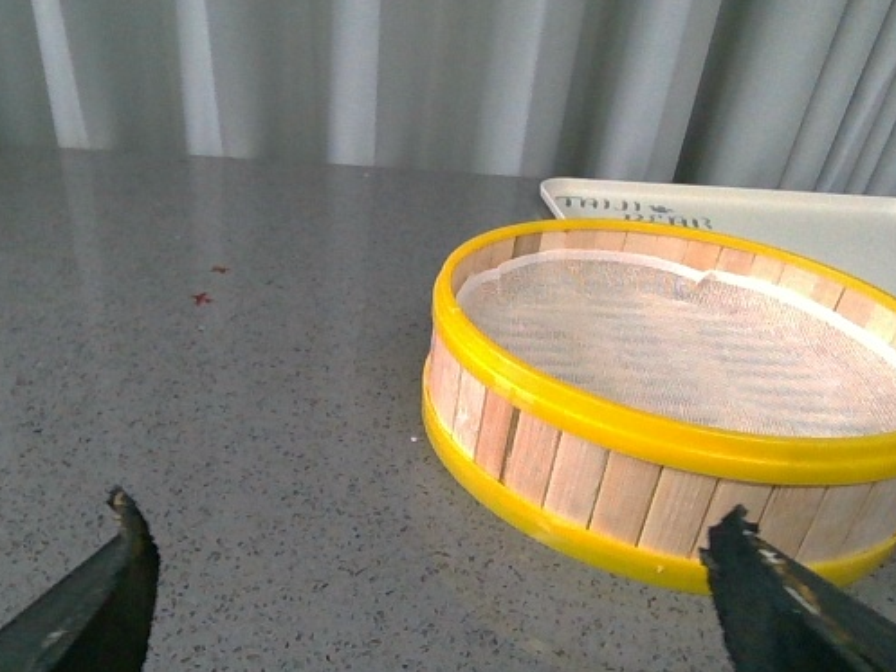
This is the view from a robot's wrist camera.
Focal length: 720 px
**Question:** In this wrist-cam shot, is the round wooden steamer basket seen at (621, 485) on the left or the right side of the fingers?
**Answer:** right

**Question:** How far to go forward till I'm level with the round wooden steamer basket seen at (621, 485)? No need to be exact.
**Answer:** 12 cm

